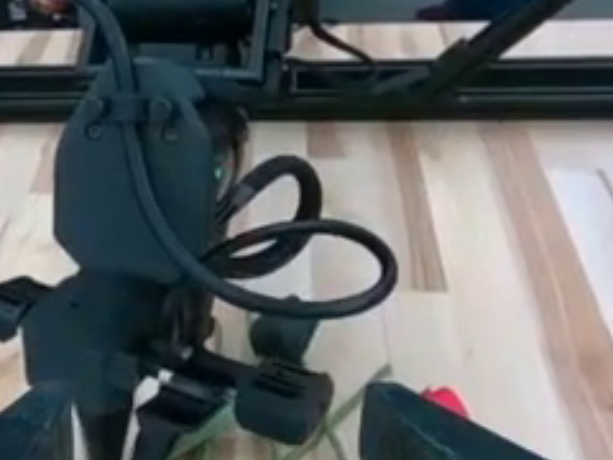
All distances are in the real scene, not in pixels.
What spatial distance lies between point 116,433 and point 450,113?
459 mm

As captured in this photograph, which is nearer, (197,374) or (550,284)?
(197,374)

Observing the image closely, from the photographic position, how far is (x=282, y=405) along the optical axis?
1.198ft

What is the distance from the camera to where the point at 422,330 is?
534mm

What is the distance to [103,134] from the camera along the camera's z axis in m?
0.296

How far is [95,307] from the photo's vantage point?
32.6cm

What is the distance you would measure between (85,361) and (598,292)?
36.4 cm

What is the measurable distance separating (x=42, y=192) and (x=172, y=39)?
1.034 feet

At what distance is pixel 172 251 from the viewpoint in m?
0.298

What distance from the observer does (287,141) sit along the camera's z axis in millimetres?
700

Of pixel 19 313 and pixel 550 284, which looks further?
pixel 550 284

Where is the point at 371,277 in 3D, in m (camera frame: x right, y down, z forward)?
(0.040, 0.032, 0.572)

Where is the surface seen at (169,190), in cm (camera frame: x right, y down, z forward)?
(-5.0, -1.4, 29.7)

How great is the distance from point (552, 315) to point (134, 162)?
34.3 centimetres

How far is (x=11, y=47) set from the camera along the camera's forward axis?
2.684 feet

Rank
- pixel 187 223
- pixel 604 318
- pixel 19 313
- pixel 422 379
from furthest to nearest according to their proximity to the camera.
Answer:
pixel 604 318 > pixel 422 379 > pixel 19 313 > pixel 187 223

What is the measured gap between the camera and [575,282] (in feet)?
1.895

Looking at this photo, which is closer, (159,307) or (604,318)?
(159,307)

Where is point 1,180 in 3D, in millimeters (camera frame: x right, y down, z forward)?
(-249, -42, 646)

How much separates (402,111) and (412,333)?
0.852ft

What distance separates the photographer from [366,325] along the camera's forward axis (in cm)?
53.5

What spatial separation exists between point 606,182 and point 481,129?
0.107m

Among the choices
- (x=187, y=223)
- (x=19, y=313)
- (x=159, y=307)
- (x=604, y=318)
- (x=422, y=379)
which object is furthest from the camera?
(x=604, y=318)
